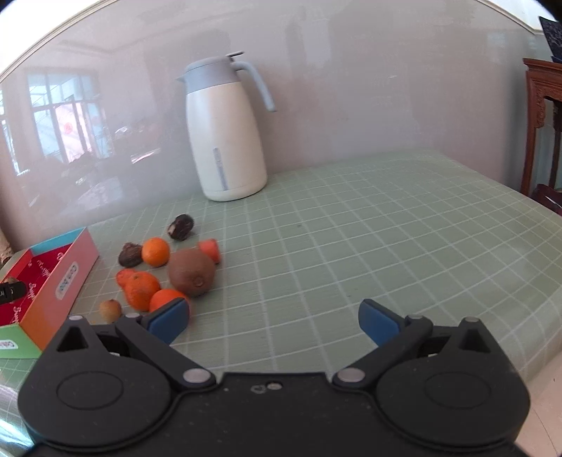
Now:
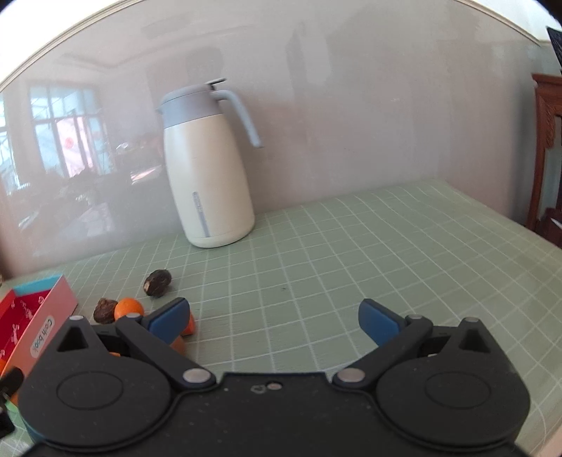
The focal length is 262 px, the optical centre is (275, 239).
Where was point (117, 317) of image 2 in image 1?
[145, 254]
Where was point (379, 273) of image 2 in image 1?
[382, 214]
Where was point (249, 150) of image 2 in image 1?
[262, 116]
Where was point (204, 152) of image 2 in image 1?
[225, 114]
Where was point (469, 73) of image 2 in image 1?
[462, 56]
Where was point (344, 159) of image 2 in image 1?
[346, 127]
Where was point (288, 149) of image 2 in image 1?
[296, 117]
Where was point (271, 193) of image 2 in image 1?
[280, 157]
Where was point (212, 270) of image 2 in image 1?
[231, 217]
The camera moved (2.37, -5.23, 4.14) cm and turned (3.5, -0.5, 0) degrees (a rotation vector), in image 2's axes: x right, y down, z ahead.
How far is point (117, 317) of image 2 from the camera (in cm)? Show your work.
In image 1: (145, 254)
Lens distortion: too large to triangulate
Depth by eye ~ 25.2 cm
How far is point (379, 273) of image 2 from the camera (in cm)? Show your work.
In image 1: (382, 214)
Lens distortion: too large to triangulate
Depth by eye ~ 28.7 cm
